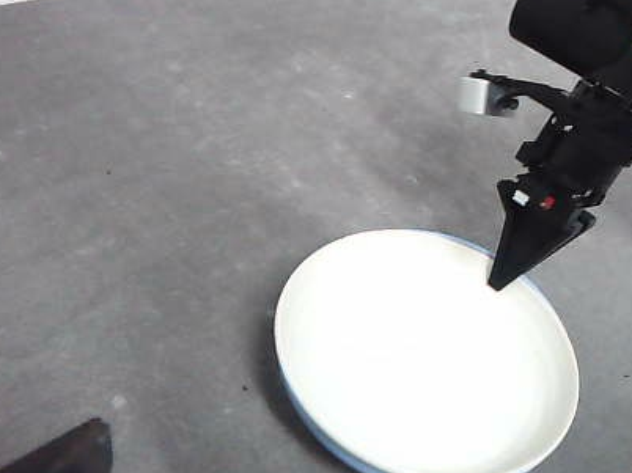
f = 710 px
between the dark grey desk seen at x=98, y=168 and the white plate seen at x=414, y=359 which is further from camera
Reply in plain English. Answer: That's the dark grey desk.
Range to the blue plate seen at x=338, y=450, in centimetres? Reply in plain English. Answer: About 42.6cm.
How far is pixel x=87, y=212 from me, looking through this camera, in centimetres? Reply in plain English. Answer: The camera is 58.2cm from pixel x=87, y=212.
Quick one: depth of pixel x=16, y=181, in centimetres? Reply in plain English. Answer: Its depth is about 59.7cm.
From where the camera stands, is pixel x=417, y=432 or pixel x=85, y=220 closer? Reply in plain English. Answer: Pixel x=417, y=432 is closer.
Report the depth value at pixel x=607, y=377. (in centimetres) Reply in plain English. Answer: Looks like 52.4cm.
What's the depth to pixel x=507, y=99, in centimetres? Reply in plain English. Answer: Close to 49.9cm.
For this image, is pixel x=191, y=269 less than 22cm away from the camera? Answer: No
